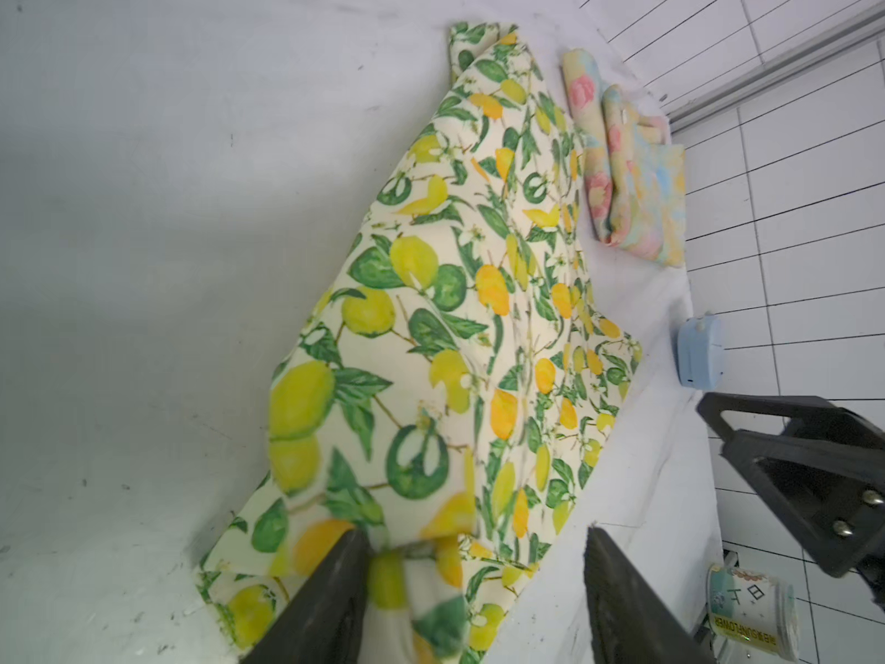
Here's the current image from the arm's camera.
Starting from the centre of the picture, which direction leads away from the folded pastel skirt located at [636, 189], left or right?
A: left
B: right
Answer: A
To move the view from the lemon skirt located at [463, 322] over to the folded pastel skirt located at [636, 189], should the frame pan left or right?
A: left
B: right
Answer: B
